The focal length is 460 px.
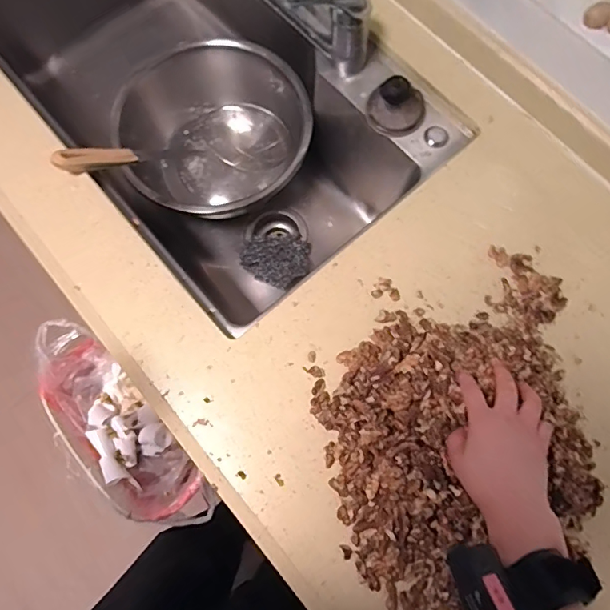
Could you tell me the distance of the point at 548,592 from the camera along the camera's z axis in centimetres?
31.0

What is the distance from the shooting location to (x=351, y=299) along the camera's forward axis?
0.54 metres

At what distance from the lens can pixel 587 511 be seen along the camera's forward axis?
473mm

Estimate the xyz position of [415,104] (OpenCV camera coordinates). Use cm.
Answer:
(15.0, -27.3, 63.1)

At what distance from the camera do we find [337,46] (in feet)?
2.11

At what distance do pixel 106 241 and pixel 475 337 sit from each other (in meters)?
0.45

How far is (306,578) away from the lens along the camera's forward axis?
46.5 cm

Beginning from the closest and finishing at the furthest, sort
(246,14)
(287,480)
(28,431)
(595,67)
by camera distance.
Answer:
(287,480) → (595,67) → (246,14) → (28,431)

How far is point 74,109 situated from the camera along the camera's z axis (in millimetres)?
890

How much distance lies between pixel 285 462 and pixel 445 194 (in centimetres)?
37.4

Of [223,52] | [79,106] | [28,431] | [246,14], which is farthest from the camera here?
[28,431]

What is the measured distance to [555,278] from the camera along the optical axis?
541 mm

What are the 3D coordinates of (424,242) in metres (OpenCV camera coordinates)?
(0.145, -0.075, 0.561)

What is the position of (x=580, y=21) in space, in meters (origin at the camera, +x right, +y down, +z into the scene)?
(0.305, -0.314, 0.513)

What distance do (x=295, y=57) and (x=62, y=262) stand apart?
799mm

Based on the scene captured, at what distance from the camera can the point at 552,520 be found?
0.36 meters

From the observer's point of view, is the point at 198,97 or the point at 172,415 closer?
the point at 172,415

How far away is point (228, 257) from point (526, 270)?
0.48m

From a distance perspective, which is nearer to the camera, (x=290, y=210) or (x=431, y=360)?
(x=431, y=360)

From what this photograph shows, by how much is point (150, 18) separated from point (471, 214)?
78.9 cm

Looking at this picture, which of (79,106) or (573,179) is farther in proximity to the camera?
(79,106)

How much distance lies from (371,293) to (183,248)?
1.702 ft

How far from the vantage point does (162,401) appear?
20.19 inches
